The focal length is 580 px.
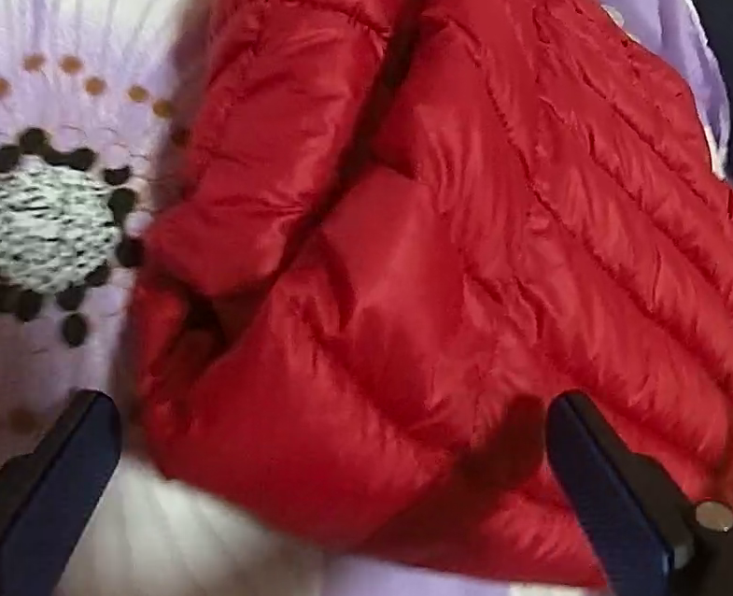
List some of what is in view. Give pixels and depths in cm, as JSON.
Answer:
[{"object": "red puffer jacket", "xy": [460, 229], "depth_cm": 12.1}]

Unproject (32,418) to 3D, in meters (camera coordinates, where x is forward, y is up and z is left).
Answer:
(0.111, -0.028, 0.073)

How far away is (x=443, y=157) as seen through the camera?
4.56 inches

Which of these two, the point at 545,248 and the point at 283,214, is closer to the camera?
the point at 283,214

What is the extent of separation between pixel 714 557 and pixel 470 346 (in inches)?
2.75

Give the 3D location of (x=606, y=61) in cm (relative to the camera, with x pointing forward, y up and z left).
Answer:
(20.8, 9.4, -9.9)

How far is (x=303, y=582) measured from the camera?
0.483ft

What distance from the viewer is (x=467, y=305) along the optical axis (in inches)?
4.88

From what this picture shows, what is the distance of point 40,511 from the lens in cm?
7.6

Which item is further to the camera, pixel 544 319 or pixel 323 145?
pixel 544 319

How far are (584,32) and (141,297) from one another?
0.632 ft

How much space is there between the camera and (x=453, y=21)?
13.0cm

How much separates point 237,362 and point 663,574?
8.0 centimetres

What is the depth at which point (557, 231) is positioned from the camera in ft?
0.499

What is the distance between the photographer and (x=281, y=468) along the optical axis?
0.110 metres

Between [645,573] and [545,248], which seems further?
[545,248]

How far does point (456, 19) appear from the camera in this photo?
0.130 m
